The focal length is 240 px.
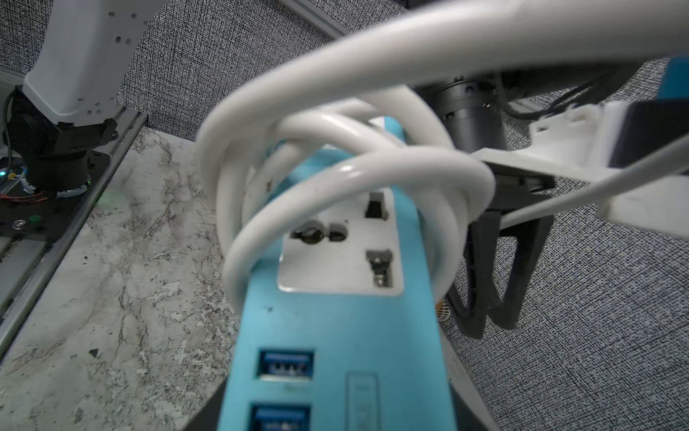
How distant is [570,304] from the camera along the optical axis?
0.466 metres

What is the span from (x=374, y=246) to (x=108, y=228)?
47.6 centimetres

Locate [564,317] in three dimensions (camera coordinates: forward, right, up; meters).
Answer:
(0.470, 0.447, -0.197)

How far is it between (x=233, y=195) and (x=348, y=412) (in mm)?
58

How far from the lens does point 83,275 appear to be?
12.41 inches

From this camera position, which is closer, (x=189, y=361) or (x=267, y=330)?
(x=267, y=330)

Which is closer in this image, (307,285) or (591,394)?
(307,285)

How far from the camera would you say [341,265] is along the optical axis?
0.230 feet

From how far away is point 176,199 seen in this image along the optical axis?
0.484 m

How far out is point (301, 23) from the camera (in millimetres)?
617

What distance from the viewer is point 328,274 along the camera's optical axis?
0.069m

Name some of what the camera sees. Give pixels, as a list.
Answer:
- cord (354,172)

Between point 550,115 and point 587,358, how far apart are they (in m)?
0.523

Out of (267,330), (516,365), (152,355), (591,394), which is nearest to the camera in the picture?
(267,330)

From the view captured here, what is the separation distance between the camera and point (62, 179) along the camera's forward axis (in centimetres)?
35.5

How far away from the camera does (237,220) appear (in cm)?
7.3

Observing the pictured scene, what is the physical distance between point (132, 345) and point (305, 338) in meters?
0.355

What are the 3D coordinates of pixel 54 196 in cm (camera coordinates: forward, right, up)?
(35.6, -41.9, 1.7)
